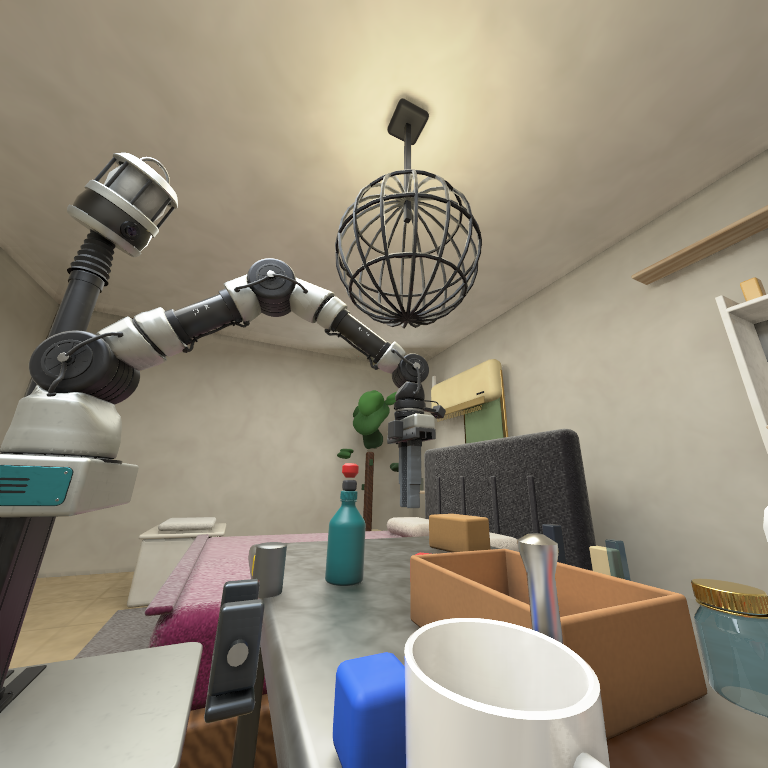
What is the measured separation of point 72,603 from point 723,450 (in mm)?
4617

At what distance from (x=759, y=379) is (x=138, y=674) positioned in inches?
95.84

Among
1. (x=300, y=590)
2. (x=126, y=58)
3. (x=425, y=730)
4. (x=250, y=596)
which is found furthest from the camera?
(x=126, y=58)

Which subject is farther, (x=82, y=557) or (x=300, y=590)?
(x=82, y=557)

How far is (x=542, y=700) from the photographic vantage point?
173mm

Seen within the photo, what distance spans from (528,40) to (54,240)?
3680mm

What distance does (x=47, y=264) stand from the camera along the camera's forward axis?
297.0 centimetres

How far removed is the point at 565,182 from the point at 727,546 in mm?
2335

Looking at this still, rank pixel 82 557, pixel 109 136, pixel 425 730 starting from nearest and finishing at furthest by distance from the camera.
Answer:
1. pixel 425 730
2. pixel 109 136
3. pixel 82 557

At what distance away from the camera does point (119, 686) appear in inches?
20.00

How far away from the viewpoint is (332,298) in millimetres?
676

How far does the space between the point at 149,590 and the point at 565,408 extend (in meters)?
3.691

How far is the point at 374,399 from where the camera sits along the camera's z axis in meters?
4.053

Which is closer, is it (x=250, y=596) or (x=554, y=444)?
(x=250, y=596)

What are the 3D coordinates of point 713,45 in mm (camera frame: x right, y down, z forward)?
(1466, -1506, 1395)

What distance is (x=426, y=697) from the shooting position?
0.134 m

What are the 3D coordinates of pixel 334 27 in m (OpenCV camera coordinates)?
(-0.216, -1.558, 1.371)

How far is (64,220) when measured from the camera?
2.450 meters

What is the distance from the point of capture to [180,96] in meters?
1.633

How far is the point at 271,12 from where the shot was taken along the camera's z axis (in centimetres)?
133.2

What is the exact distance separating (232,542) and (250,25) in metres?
2.817

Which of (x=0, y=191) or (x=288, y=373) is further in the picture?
(x=288, y=373)

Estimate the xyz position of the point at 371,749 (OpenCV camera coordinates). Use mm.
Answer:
(-8, 221, 190)
